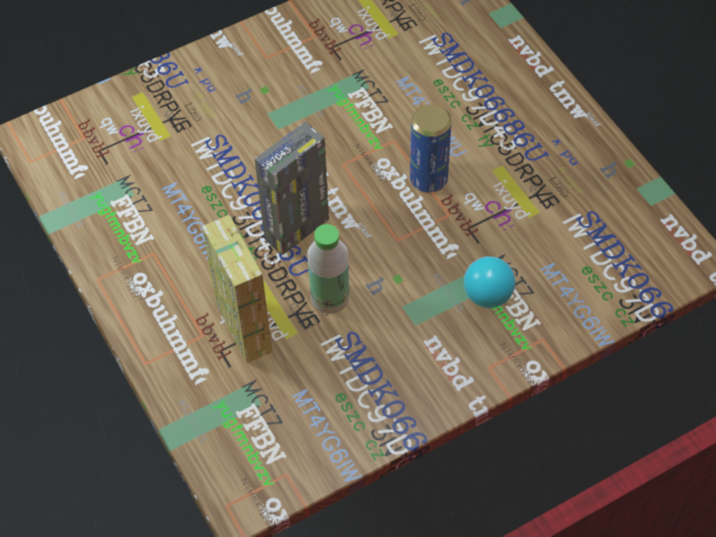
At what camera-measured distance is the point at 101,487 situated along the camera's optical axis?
100.72 inches

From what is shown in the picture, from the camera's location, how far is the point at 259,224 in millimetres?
1995

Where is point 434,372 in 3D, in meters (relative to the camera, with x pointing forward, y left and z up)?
(1.866, -0.097, -0.133)

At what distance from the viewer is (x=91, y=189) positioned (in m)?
2.031

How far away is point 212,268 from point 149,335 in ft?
0.483

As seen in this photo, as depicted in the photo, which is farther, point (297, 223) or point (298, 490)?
point (297, 223)

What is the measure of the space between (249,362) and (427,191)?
351 mm

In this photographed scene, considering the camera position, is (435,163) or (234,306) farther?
(435,163)

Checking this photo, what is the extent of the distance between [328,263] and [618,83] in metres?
1.393

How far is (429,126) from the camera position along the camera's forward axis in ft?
6.272

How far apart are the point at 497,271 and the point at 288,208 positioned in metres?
0.280

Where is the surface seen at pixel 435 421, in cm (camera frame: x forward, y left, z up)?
(182.9, -9.6, -19.0)

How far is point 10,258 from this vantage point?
9.258 feet

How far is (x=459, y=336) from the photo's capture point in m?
1.894

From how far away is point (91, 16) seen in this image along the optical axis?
124.32 inches

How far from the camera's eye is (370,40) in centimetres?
217.1

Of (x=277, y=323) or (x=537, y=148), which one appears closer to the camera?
(x=277, y=323)
